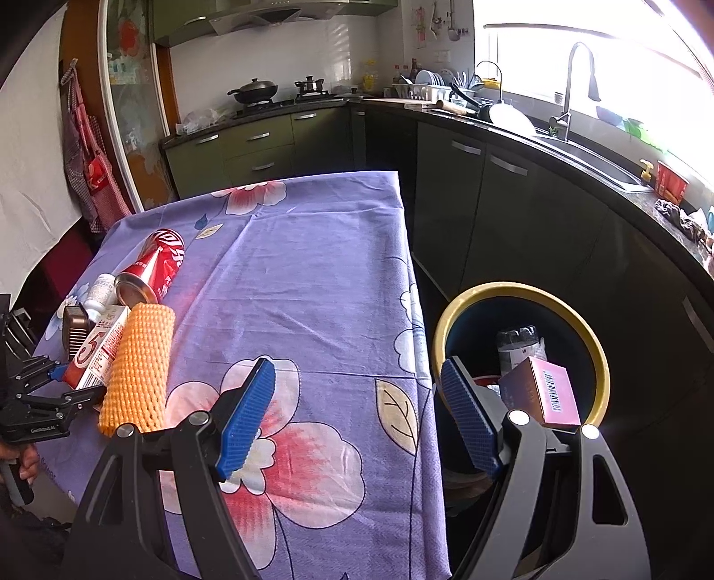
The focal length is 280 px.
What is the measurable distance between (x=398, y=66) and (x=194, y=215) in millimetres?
1903

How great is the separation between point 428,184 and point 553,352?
87.2cm

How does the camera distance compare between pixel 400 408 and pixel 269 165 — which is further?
pixel 269 165

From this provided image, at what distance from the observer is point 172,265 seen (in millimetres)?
279

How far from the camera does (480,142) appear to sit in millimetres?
641

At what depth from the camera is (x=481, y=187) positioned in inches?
28.17

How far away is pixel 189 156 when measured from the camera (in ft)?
4.565

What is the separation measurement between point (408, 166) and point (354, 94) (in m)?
1.092

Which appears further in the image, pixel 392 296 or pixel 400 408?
pixel 392 296

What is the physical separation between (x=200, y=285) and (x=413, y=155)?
3.371 ft

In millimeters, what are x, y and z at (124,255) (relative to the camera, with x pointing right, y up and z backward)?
(-425, 71, -372)

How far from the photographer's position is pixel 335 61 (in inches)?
63.62

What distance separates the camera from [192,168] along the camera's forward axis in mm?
1453

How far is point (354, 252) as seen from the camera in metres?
0.314

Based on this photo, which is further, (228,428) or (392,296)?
(392,296)

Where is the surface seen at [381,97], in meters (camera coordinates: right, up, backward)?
(0.204, 1.469, -1.667)

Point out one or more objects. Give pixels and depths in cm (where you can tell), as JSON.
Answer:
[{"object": "yellow-rimmed bin", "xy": [598, 357]}, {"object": "clear bottle", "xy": [515, 343]}, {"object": "pink box", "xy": [546, 393], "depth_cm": 20.8}]

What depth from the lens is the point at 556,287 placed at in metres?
0.545
